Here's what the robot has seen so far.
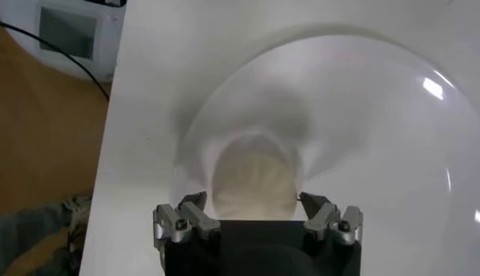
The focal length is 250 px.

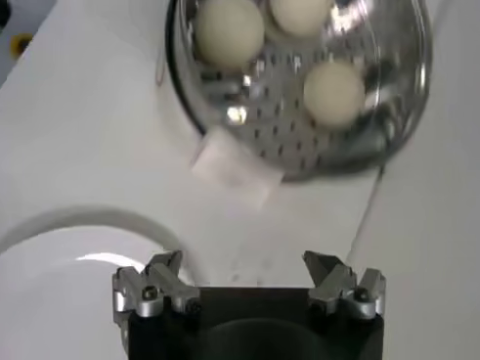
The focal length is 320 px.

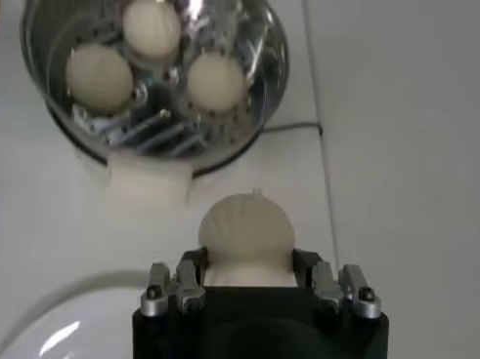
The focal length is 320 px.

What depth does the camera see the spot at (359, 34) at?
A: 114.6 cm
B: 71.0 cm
B
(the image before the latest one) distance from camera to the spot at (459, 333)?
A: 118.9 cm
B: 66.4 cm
B
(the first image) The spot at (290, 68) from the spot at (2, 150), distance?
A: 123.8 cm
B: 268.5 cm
A
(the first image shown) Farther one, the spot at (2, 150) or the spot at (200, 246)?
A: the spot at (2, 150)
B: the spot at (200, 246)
A
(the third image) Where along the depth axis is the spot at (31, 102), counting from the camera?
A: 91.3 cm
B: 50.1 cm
B
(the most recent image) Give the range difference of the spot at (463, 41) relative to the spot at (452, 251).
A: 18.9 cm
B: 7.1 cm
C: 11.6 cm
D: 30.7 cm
A
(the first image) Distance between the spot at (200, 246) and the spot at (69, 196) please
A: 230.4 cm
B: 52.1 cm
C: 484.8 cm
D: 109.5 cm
D
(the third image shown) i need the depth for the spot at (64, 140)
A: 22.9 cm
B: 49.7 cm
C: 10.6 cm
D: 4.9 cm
B
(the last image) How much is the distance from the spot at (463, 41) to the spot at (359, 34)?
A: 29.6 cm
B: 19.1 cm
A
